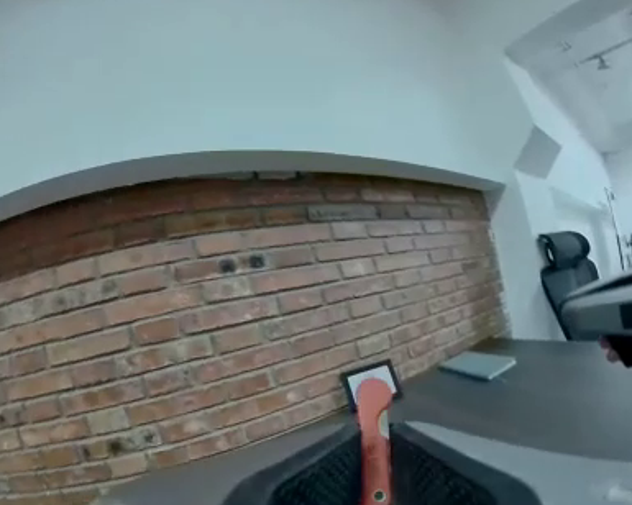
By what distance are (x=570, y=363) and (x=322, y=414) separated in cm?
71.0

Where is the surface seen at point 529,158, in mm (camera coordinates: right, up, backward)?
(939, 485, -874)

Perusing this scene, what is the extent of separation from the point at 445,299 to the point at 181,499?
95.5 centimetres

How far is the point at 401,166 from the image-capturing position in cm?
72.5

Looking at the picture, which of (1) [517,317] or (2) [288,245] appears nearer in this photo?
(2) [288,245]

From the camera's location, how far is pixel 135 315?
20.19 inches

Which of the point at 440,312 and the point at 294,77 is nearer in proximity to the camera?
the point at 294,77

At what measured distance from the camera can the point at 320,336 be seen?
0.635m

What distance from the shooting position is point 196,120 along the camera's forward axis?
526mm

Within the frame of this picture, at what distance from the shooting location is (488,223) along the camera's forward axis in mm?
1015

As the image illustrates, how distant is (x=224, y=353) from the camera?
55.2 cm

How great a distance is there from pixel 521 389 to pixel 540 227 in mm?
847

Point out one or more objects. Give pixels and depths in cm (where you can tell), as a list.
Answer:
- knife (373, 454)
- brick wall (166, 350): 51.5 cm

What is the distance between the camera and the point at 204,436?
0.479 meters

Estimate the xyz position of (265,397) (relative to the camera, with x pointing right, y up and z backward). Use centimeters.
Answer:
(-13.7, -34.9, -54.9)

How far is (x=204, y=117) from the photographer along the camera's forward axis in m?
0.533

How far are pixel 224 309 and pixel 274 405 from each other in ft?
0.884

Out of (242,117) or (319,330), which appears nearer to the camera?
(242,117)
